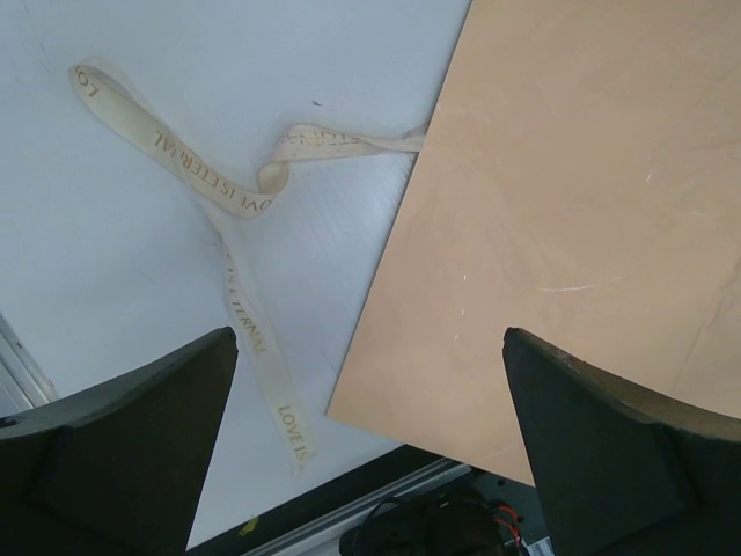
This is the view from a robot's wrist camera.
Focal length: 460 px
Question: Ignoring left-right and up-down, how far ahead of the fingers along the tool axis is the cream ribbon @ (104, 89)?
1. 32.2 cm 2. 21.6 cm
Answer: 2

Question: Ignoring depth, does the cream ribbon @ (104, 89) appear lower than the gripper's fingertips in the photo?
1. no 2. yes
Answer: 1

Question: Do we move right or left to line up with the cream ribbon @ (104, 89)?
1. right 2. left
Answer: 2

